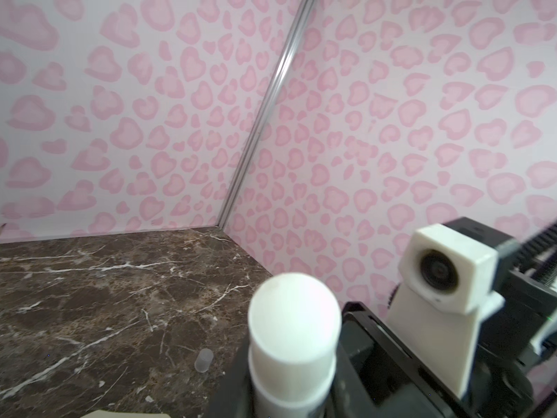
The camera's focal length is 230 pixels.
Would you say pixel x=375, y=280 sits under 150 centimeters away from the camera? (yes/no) Yes
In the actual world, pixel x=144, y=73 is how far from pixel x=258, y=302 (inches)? 26.0
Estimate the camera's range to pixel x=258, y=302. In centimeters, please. 6.2
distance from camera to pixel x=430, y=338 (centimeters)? 13.5
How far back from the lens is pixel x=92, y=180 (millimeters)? 572
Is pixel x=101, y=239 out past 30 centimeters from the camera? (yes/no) Yes
